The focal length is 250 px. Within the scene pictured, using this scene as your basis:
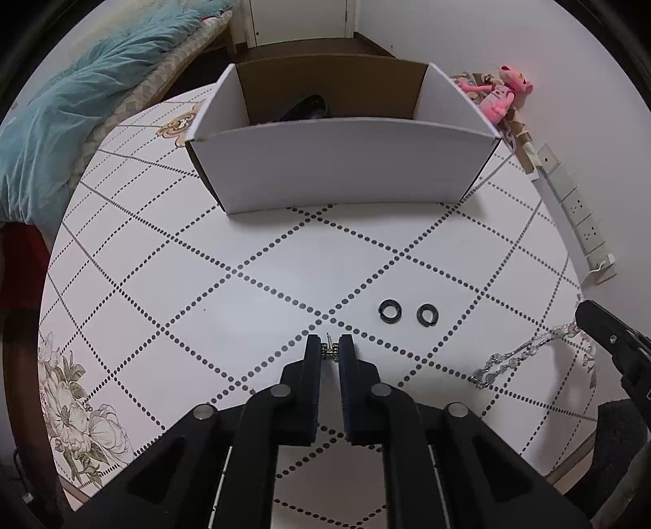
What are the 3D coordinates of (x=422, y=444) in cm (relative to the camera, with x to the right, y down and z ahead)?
(2.7, 4.8, 5.6)

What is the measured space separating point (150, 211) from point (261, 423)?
0.197 m

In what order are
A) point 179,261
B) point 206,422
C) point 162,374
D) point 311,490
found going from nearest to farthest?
point 206,422
point 311,490
point 162,374
point 179,261

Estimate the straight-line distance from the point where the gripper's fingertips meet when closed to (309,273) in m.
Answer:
0.043

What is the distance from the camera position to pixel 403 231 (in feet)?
0.531

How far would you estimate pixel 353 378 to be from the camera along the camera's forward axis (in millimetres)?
86

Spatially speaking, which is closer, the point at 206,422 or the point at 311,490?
the point at 206,422

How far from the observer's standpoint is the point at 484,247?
15.9cm

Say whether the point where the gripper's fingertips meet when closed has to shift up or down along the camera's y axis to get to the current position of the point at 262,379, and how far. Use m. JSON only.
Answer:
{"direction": "down", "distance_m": 0.022}

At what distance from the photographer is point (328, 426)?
0.117 meters

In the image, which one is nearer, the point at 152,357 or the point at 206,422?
the point at 206,422

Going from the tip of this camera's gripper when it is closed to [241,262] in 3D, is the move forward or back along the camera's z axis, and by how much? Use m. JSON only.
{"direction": "forward", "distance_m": 0.022}

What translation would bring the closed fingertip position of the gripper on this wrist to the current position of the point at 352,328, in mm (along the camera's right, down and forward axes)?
(14, -6, 7)

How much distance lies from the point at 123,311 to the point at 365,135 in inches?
7.80

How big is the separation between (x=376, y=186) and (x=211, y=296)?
127 millimetres

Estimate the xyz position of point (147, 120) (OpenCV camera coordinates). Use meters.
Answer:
(-0.260, -0.226, 0.236)

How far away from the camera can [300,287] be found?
0.147 m

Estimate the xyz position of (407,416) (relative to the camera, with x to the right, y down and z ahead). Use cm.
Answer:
(2.5, 4.4, 6.6)

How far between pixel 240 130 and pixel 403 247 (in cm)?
11.9

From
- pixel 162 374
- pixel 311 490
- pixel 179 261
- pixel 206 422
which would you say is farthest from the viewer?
pixel 179 261

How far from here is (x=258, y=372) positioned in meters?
0.128

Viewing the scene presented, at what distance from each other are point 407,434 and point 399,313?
0.086 meters

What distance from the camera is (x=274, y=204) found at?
0.162 m

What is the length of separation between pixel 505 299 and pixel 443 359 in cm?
6.8

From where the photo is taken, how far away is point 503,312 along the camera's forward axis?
14.1 cm

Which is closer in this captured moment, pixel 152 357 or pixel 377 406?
pixel 377 406

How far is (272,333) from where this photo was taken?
0.137 m
